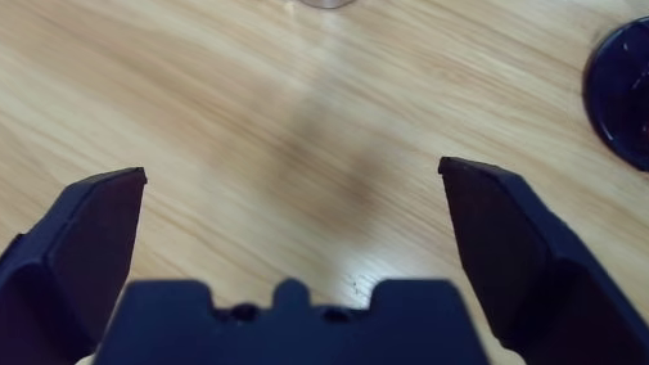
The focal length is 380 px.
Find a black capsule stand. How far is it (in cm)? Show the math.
Location: (639, 95)
Edges: (636, 21), (636, 167)
Apparent size = 167 - 21 = 146 px
Actual size: about 9.9 cm
Distance = focal length * actual size / apparent size = 380 * 9.9 / 146 = 25.8 cm
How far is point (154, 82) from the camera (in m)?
0.292
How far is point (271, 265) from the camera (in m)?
0.266
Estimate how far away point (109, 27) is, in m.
0.302
